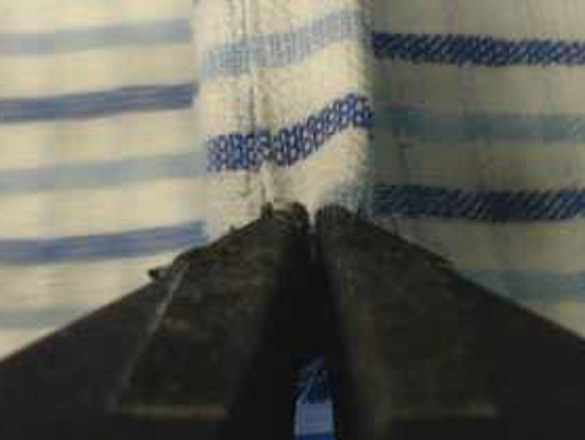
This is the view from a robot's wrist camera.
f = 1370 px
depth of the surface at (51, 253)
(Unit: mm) 235 millimetres
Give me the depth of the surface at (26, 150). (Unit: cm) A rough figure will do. 24 centimetres
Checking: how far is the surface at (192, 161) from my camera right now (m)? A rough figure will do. 0.24 metres
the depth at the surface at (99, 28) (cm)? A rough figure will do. 25 centimetres
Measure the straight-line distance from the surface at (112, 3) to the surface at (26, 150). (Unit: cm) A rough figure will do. 3 centimetres
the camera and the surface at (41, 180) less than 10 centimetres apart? no
